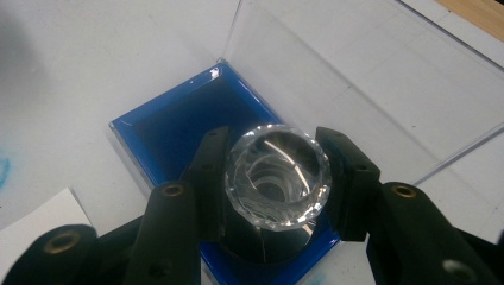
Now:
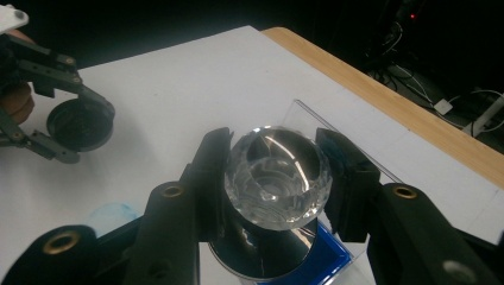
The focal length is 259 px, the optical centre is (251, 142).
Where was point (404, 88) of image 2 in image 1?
out of view
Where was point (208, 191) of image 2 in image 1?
on the gripper
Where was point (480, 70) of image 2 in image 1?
out of view
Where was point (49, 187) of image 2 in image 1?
out of view
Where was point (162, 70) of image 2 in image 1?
out of view
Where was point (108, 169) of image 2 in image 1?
out of view
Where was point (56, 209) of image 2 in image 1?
out of view
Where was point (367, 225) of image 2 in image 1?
on the gripper
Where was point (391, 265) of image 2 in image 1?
on the gripper
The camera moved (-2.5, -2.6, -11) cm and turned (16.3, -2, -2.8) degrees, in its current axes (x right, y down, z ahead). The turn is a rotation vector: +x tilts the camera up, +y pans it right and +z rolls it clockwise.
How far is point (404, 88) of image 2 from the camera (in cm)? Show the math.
Match in image 1: out of view, so can't triangulate
Depth by eye ≈ 176.3 cm
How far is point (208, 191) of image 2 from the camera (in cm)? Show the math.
Match in image 1: it moves with the camera, so can't triangulate
Depth by eye ≈ 7.6 cm
